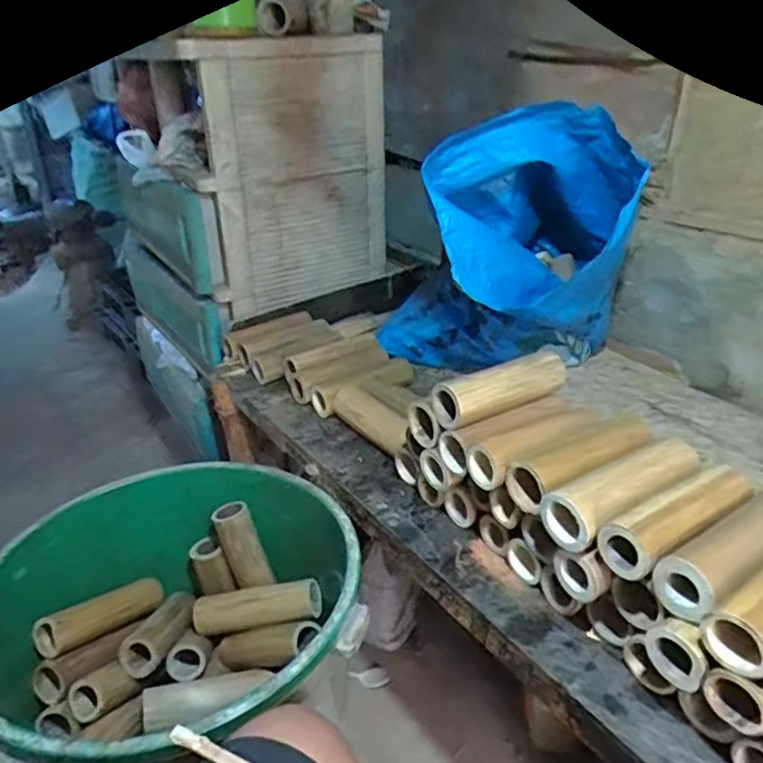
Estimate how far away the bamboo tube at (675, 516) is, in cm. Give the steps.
Edges: (606, 565), (732, 468)
Actual span ~ 14.9 cm
Span in pixels = sqrt((732 - 606)**2 + (565 - 468)**2) = 159 px
Focal length ~ 630 px
Distance = focal length * actual span / span in pixels = 630 * 14.9 / 159 = 59.0 cm
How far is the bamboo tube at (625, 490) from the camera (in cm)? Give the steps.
Edges: (549, 536), (683, 441)
Actual span ~ 16.7 cm
Span in pixels = sqrt((683 - 549)**2 + (536 - 441)**2) = 164 px
Distance = focal length * actual span / span in pixels = 630 * 16.7 / 164 = 64.2 cm
